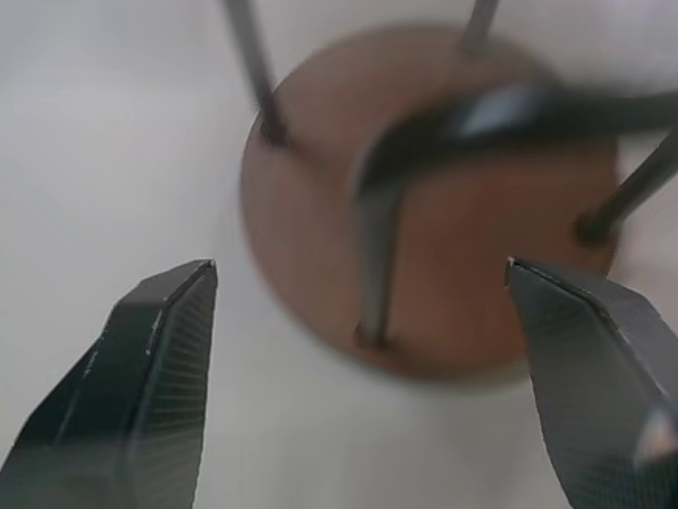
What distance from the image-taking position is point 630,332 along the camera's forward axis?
72mm

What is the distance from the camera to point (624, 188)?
0.15m

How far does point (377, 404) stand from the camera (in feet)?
0.53

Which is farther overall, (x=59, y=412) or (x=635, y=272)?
(x=635, y=272)

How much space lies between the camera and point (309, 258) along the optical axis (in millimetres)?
170

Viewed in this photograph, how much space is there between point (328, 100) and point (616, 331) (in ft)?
0.42

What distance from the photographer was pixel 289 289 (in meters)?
0.17

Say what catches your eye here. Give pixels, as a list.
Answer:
- wire cup holder [436, 199]

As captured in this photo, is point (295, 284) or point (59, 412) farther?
point (295, 284)

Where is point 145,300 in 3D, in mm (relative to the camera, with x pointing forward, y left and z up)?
(77, 25, -6)

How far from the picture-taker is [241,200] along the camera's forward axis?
0.576ft

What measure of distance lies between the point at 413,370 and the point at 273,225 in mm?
55

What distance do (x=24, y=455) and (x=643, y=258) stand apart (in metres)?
0.16

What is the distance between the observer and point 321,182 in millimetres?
175

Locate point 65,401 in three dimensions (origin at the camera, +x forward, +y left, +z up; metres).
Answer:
(0.064, 0.029, -0.015)

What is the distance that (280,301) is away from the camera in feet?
0.56

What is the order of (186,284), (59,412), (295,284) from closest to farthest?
(59,412), (186,284), (295,284)
